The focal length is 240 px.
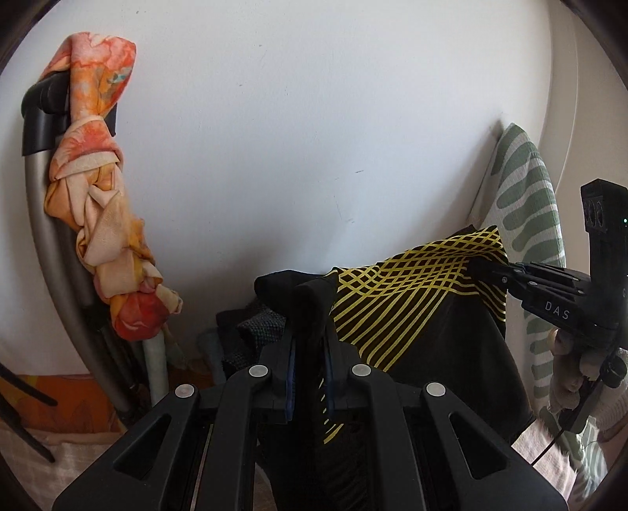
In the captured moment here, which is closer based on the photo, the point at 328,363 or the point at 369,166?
the point at 328,363

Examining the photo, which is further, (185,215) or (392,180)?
(392,180)

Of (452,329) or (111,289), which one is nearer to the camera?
(111,289)

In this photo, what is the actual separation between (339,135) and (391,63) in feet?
0.33

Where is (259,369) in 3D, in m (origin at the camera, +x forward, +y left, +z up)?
(0.077, 0.018, -0.038)

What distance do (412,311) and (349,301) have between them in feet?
0.16

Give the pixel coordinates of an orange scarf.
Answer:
[98, 197]

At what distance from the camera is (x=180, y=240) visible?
0.18 m

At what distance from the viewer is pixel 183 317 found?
221 millimetres

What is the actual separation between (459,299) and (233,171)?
21.0cm

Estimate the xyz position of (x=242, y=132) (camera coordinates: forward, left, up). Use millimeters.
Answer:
(155, 49, 94)

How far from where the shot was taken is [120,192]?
84mm

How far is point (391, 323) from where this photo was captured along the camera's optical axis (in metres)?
0.16

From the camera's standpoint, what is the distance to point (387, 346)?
0.497 feet

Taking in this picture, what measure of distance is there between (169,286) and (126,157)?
12.1 cm

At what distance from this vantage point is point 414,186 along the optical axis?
0.28 metres

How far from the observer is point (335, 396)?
2.78 inches

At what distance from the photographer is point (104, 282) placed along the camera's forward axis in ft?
0.30
